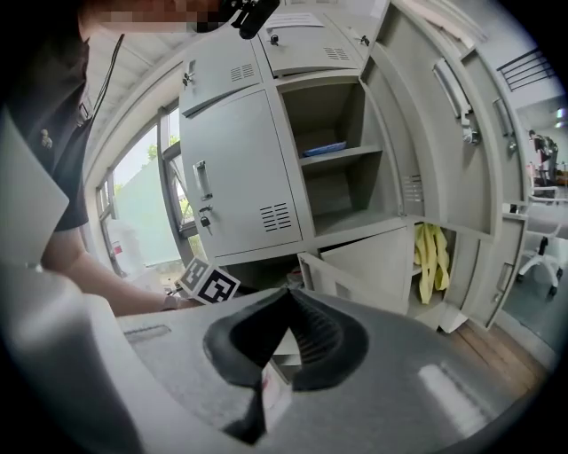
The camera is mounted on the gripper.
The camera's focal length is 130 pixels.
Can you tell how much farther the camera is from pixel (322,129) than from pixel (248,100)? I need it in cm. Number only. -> 35.6
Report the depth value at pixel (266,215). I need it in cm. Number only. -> 33.1
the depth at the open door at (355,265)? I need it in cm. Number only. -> 30.6
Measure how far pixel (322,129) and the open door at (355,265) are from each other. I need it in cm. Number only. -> 70.0
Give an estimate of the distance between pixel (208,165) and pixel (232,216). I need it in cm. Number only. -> 15.9
